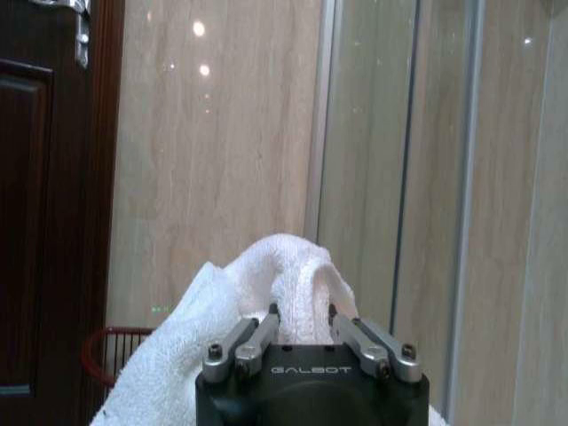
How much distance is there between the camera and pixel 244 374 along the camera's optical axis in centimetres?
11.9

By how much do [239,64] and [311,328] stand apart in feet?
2.368

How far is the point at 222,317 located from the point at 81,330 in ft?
2.274

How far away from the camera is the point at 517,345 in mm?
1043

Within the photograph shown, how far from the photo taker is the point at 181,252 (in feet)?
2.467

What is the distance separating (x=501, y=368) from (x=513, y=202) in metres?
0.448

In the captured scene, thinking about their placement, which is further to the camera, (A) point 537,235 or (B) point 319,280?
(A) point 537,235

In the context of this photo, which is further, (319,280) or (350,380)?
(319,280)

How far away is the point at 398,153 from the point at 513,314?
0.899m

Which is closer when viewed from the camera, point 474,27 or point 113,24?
point 474,27

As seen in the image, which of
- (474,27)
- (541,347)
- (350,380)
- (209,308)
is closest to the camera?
(350,380)

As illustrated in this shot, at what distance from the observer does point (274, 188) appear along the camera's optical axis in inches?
31.93

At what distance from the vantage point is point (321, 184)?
2.615ft

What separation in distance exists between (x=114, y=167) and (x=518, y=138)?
1305 mm

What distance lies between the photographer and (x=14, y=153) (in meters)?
0.743

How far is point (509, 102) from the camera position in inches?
40.20

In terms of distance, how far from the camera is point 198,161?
75.8cm

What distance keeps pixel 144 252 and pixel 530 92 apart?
134.7cm

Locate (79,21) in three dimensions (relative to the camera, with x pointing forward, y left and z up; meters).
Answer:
(0.758, 0.552, 0.389)

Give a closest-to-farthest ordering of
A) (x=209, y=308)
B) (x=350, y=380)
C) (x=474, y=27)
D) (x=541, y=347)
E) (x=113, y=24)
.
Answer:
(x=350, y=380) < (x=209, y=308) < (x=474, y=27) < (x=113, y=24) < (x=541, y=347)

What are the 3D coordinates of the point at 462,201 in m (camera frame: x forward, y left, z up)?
(0.401, -0.245, 0.018)

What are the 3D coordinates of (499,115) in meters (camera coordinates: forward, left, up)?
(1.010, -0.744, 0.269)

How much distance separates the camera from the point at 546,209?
1008 mm
